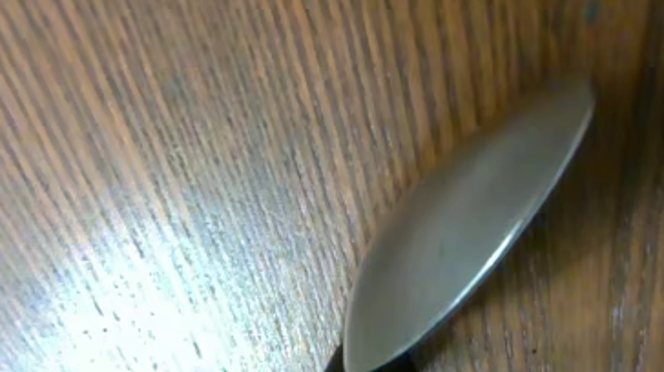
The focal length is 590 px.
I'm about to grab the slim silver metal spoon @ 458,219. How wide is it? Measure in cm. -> about 1.4 cm
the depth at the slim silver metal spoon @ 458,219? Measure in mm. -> about 74 mm
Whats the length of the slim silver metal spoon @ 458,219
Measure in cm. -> about 4.9 cm
